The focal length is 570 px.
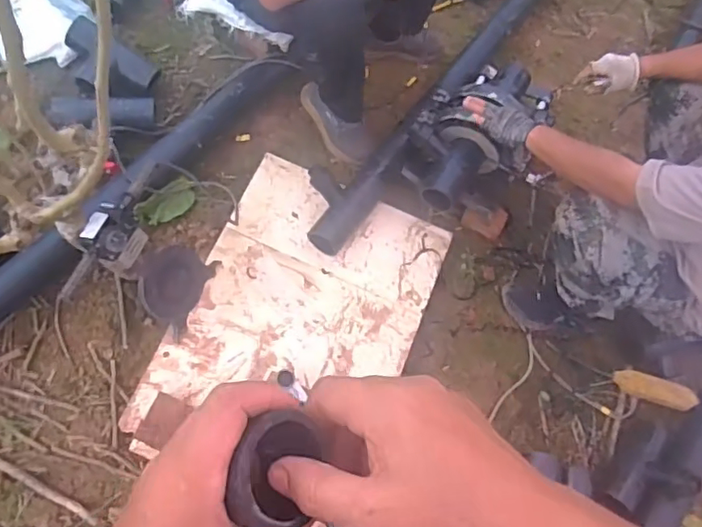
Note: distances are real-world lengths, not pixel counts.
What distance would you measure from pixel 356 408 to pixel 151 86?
57.22 inches

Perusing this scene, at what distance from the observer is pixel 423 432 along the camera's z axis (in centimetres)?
27.2

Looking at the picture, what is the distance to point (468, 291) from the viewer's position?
149.2 centimetres

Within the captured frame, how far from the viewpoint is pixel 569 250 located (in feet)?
3.94

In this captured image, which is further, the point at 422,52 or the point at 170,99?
the point at 422,52

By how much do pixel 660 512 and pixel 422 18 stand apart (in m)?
1.40

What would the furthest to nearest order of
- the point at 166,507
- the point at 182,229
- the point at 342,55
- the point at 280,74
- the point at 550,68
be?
the point at 550,68 → the point at 280,74 → the point at 182,229 → the point at 342,55 → the point at 166,507

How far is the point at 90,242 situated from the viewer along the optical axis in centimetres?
108.5

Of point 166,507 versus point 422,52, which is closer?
point 166,507

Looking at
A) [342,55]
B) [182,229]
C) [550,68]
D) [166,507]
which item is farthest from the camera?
[550,68]

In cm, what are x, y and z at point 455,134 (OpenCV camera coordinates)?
(24.1, -29.9, 132.9)

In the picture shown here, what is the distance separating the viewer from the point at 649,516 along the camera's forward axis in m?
1.30

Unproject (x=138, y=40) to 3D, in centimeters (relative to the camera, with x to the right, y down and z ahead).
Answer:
(-59.6, -62.6, 159.0)

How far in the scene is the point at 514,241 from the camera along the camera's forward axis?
5.149 feet

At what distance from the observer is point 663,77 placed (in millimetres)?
1270

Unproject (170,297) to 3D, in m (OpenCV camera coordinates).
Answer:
(-0.407, 0.076, 1.283)

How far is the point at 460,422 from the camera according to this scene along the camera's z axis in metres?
0.28

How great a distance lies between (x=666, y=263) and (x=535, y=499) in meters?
1.07

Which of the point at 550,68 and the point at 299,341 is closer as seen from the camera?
the point at 299,341

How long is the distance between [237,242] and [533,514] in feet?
4.04

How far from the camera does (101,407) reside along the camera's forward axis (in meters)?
1.25

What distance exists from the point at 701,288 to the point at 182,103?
4.374 feet

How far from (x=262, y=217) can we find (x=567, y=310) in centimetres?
80.9
